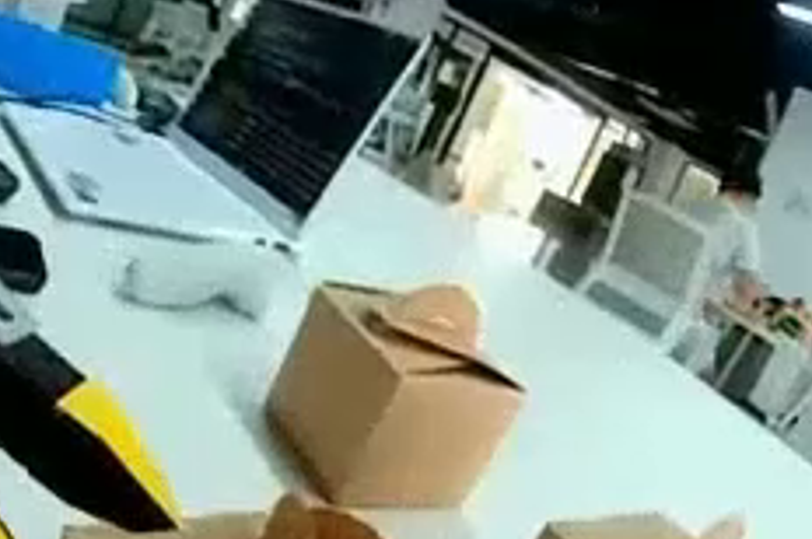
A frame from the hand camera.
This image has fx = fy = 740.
### What would you say the width of the box seen at 386,404 is? Roughly is fine. Answer in a sentence.
The width of the box seen at 386,404 is 139mm.

### Next: the laptop or the box seen at 386,404, which is closer to the camera? Answer in a sentence.
Comparing how far the laptop and the box seen at 386,404 are from the camera, the nearer is the box.

